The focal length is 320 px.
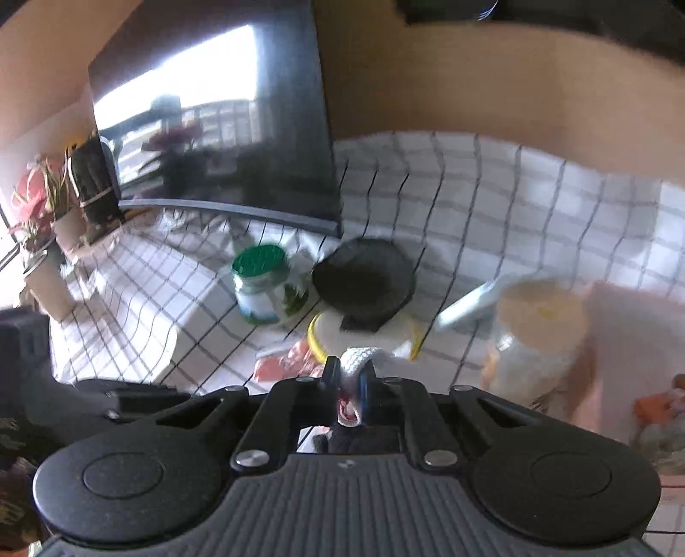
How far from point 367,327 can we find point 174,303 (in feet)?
0.878

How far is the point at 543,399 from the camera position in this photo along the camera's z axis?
0.203 m

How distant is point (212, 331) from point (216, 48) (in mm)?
355

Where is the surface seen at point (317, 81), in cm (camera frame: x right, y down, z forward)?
(-2.7, -18.2, 23.5)

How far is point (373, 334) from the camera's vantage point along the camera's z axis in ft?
1.035

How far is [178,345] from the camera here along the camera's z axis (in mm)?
345

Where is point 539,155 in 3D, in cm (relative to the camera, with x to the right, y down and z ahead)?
(18.2, -12.9, 24.6)

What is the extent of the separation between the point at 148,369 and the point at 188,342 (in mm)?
78

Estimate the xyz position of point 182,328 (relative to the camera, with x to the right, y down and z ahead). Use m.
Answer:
(-0.206, 0.048, 0.355)

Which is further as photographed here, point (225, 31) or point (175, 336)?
point (175, 336)

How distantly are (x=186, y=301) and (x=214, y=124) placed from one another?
23.7cm

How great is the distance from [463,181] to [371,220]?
132mm

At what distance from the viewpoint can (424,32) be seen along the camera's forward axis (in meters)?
0.255

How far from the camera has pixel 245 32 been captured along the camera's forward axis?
23.9 cm

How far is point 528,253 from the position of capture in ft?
1.044

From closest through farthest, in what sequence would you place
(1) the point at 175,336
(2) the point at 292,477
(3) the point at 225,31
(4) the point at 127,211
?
(2) the point at 292,477, (3) the point at 225,31, (1) the point at 175,336, (4) the point at 127,211

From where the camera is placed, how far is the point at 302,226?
0.353m

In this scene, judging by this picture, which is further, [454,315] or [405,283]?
[405,283]

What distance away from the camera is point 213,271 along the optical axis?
411 mm

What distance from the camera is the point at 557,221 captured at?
284 mm

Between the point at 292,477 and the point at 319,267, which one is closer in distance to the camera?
the point at 292,477

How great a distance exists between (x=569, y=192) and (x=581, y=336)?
156mm

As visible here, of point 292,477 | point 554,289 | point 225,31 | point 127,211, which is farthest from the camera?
point 127,211
